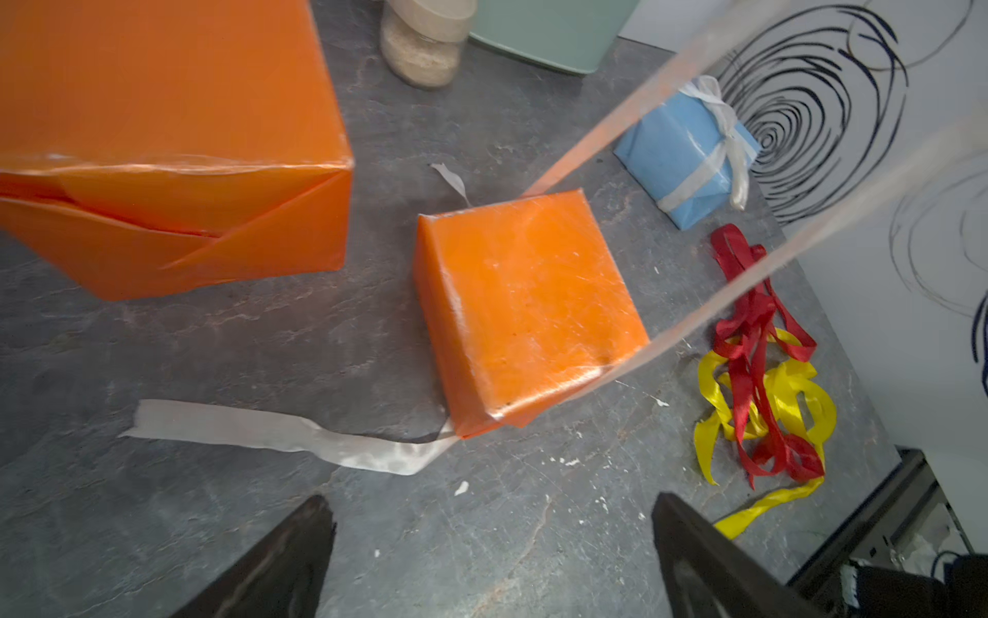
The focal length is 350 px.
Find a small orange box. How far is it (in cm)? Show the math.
Position in the image: (533, 320)
Edges: (502, 203), (556, 403)
Size in the image = sqrt((556 - 502)**2 + (403 - 203)**2) = 207 px
Physical size ~ 13.3 cm
Depth = focal length * physical size / size in the image = 350 * 13.3 / 207 = 22.5 cm
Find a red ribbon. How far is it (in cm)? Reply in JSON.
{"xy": [749, 327], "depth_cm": 41.8}
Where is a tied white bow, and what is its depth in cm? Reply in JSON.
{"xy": [701, 88], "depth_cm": 42.0}
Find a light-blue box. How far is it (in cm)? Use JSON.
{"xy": [674, 138], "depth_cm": 39.8}
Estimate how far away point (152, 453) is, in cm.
19.2
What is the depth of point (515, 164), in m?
0.379
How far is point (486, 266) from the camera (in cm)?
22.5
